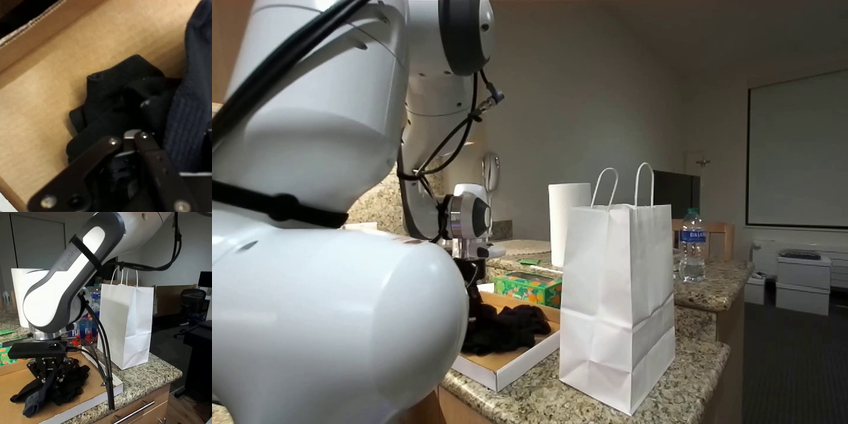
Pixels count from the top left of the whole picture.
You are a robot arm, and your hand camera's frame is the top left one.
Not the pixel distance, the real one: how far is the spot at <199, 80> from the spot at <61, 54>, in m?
0.121 meters

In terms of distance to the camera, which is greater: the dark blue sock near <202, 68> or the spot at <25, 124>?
the spot at <25, 124>

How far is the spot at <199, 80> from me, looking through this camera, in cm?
12.4 centimeters

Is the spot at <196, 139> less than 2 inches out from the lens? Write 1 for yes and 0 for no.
0

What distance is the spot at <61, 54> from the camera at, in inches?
7.6 inches

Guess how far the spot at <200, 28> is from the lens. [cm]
13.1 centimeters

